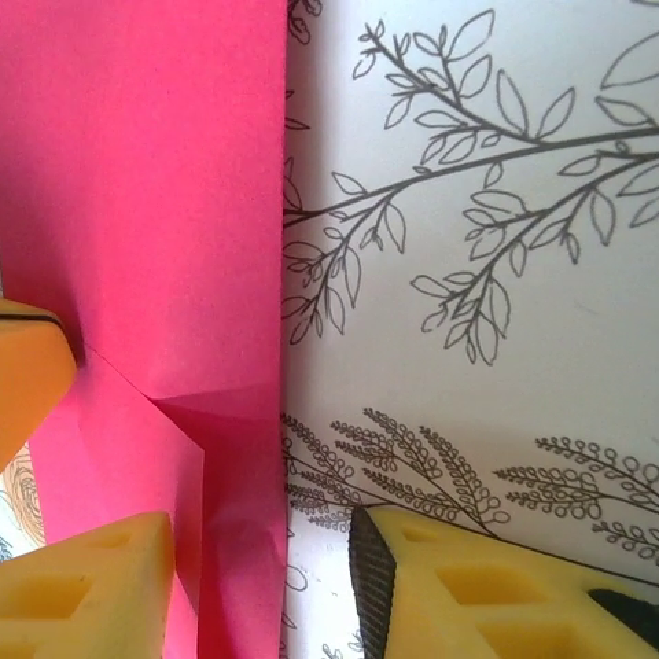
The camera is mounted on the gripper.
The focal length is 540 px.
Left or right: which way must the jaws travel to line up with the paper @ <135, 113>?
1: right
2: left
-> 2: left
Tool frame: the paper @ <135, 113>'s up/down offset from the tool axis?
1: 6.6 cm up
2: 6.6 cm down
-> 1: 6.6 cm up
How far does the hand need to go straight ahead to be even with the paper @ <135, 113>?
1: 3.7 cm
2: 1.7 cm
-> 1: 3.7 cm
